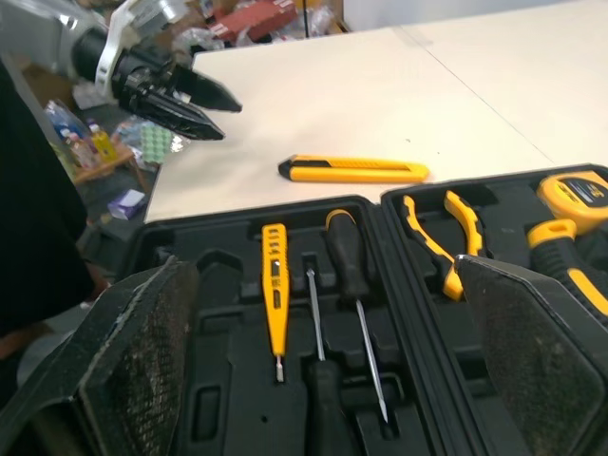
Which is closer: point <363, 357>, point <500, 339>?
Options: point <363, 357> | point <500, 339>
point <500, 339>

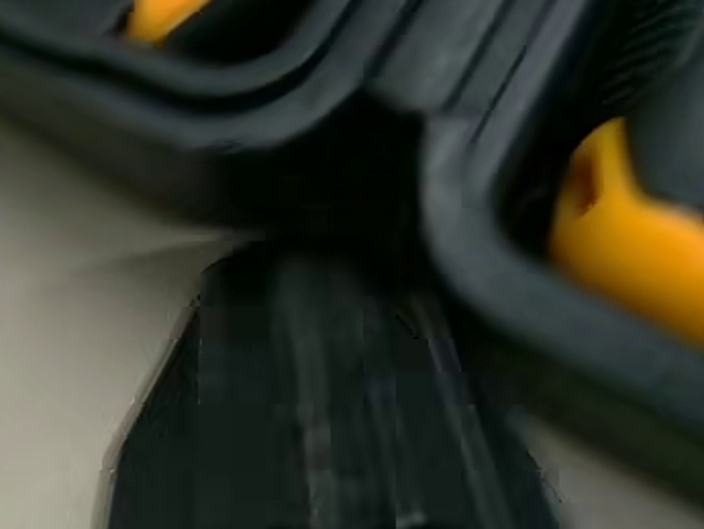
Which is closer: point <500, 276>, point <64, 190>?
Options: point <500, 276> | point <64, 190>
point <500, 276>

